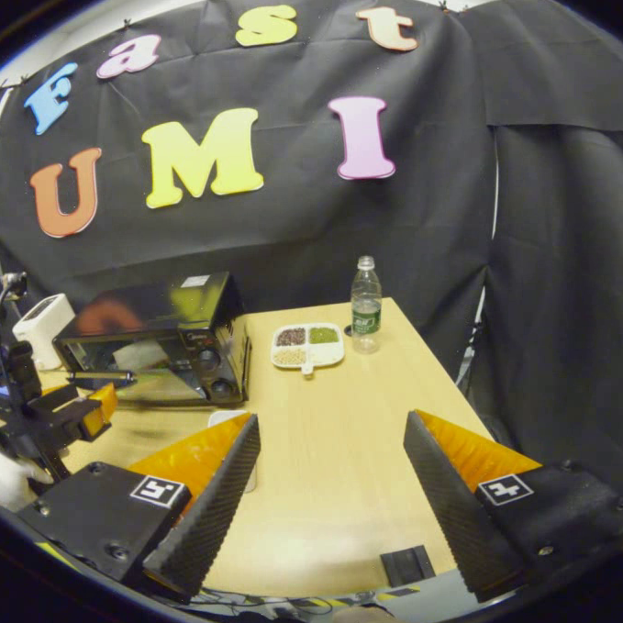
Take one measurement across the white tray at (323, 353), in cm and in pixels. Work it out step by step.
Actual size ≈ 15.9 cm
Edges: (270, 349), (343, 349)
Size in the image = 343 − 270 = 73 px
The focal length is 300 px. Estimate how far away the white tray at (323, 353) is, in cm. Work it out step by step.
Distance = focal length × actual size ÷ size in the image = 300 × 15.9 ÷ 73 = 65.3 cm
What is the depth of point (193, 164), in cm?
68.7
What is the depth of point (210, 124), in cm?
63.9
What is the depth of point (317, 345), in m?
0.637
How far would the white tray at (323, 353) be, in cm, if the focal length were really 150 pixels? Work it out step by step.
Distance = focal length × actual size ÷ size in the image = 150 × 15.9 ÷ 73 = 32.7 cm
